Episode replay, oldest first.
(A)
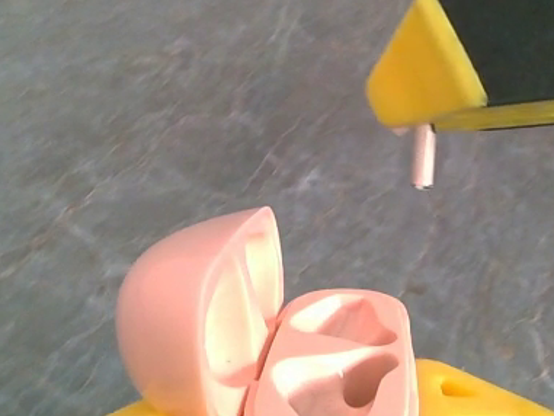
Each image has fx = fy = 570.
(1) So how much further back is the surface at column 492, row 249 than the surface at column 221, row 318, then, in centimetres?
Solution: 32
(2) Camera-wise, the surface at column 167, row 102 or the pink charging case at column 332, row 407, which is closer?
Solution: pink charging case at column 332, row 407
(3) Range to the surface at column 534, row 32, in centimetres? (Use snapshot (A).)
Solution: 13
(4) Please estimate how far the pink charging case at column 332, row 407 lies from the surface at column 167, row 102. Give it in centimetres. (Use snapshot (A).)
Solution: 35
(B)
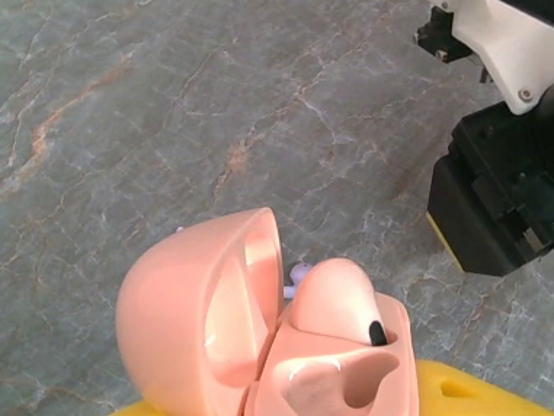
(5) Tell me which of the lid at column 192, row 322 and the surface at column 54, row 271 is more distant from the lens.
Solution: surface at column 54, row 271
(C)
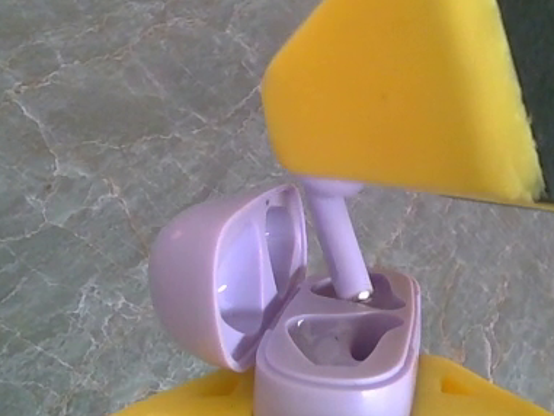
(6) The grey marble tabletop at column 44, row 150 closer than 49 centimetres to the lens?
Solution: yes
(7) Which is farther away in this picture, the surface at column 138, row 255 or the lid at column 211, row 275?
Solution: surface at column 138, row 255
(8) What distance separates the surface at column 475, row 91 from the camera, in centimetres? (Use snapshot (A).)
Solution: 14
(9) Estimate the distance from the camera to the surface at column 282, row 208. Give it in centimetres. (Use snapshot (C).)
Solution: 10
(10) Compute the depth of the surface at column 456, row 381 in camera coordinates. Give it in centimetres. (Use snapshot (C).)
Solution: 8
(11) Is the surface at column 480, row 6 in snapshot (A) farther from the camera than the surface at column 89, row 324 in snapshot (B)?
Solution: no
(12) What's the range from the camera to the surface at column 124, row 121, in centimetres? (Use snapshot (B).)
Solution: 35
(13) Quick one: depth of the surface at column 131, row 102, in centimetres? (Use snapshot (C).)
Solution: 29
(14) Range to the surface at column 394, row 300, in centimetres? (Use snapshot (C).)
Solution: 9
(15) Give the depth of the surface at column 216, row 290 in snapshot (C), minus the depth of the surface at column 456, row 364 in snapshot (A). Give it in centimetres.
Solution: -25
